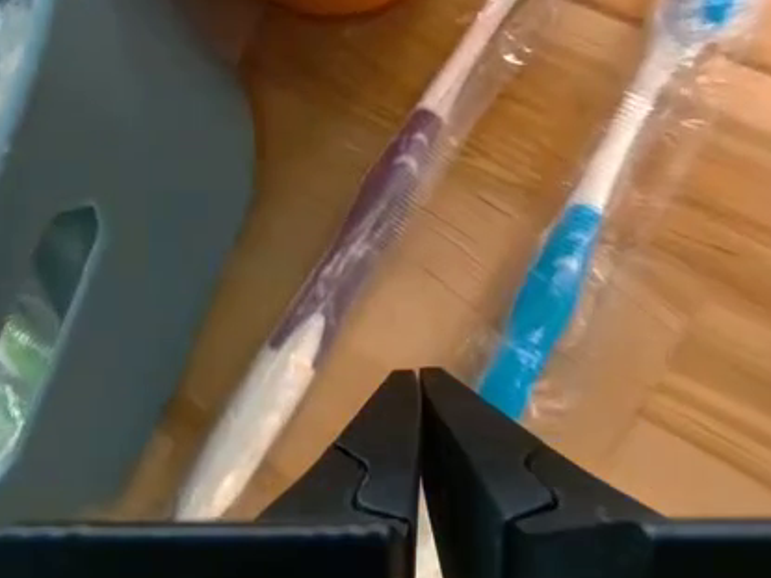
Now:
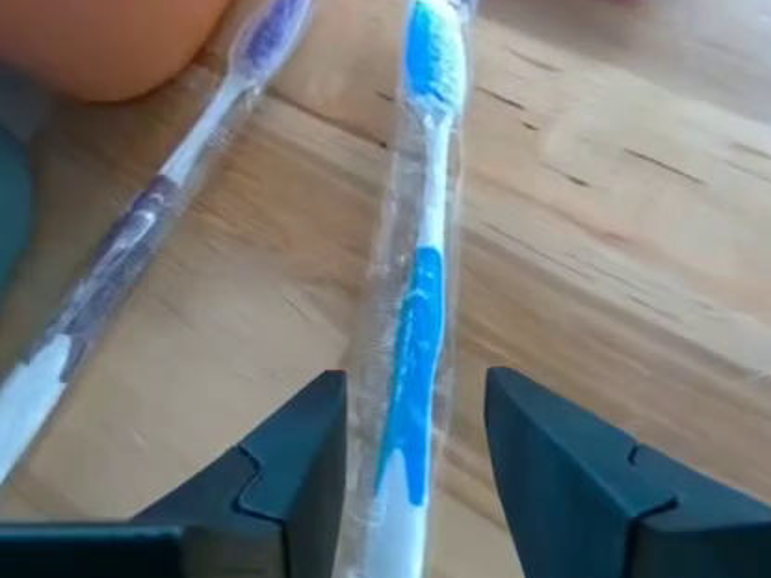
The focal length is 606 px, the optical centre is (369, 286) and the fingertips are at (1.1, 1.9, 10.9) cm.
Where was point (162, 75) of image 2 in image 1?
out of view
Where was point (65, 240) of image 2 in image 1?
[291, 193]
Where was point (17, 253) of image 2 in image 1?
[243, 215]
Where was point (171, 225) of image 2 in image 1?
[440, 175]
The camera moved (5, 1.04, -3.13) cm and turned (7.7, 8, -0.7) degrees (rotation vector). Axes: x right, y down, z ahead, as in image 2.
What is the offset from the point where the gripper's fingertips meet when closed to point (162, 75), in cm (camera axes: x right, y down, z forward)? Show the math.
In image 1: out of view, so can't triangulate
Depth ~ 16.4 cm
Right of the camera = (x - centre x) * depth / focal length = (162 - 369) * 16.4 / 606 = -5.6 cm
Down from the camera = (y - centre y) * depth / focal length = (75 - 286) * 16.4 / 606 = -5.7 cm
Offset = (right, down, depth) - fingertips = (-5.6, -5.7, 16.4) - (1.1, 1.9, 10.9) = (-6.7, -7.6, 5.5) cm
Between the fingers? no
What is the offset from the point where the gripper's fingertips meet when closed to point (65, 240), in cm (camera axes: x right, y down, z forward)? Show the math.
In image 1: (291, 193)
Lens distortion: small
Without the rotation = (291, 193) rotated by (-7.7, -8, 0.7) degrees = (205, 272)
Shift in x = 205 - 65 = 140 px
Pixels from centre = 205 - 369 = -164 px
Depth = (focal length * move right - pixels from centre * move ahead) / shift = (606 * 5 - (-164) * (-3.13)) / 140 = (3030 - 513.32) / 140 = 2516.68 / 140 = 18.0 cm
Right of the camera = (x - centre x) * depth / focal length = (65 - 369) * 18.0 / 606 = -9.0 cm
Down from the camera = (y - centre y) * depth / focal length = (240 - 286) * 18.0 / 606 = -1.4 cm
Offset = (right, down, depth) - fingertips = (-9.0, -1.4, 18.0) - (1.1, 1.9, 10.9) = (-10.1, -3.3, 7.1) cm
Between the fingers? no
